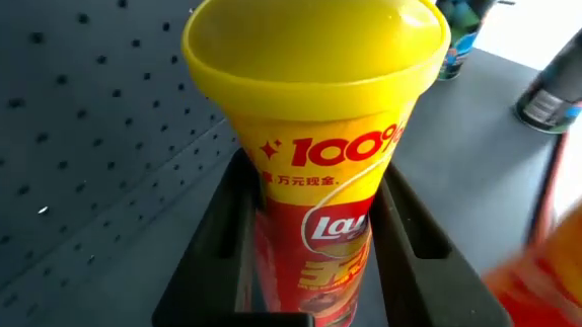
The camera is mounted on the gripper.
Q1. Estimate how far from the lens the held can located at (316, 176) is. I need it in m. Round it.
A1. roughly 0.08 metres

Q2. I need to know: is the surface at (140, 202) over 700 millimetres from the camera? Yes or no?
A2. no

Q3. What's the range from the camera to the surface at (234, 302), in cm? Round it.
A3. roughly 6 centimetres

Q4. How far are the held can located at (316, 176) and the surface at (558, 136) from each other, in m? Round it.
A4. roughly 0.45 metres

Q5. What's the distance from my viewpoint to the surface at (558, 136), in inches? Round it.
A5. roughly 16 inches

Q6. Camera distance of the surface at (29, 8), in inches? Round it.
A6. roughly 7 inches

